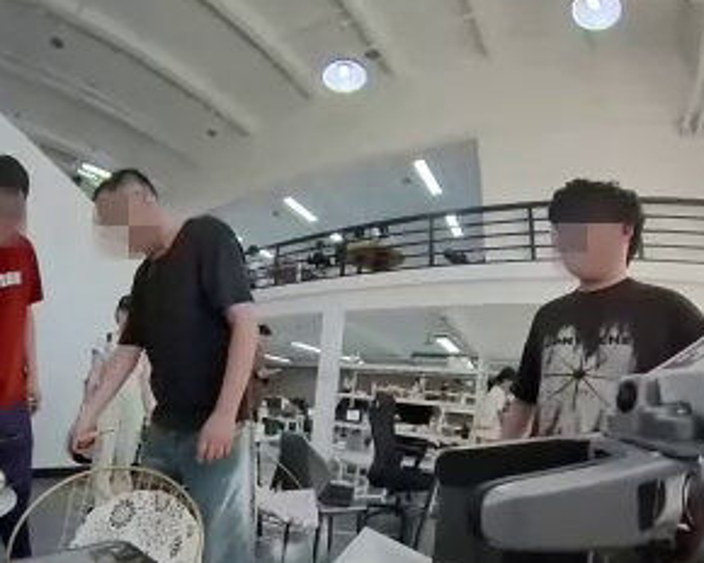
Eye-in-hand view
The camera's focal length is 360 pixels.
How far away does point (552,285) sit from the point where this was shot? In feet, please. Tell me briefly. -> The depth is 13.6 ft.
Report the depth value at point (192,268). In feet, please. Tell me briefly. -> About 3.4 ft from the camera.
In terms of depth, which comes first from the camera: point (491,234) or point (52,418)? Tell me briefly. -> It looks like point (52,418) is nearer.
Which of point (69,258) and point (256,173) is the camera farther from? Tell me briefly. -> The farther one is point (256,173).
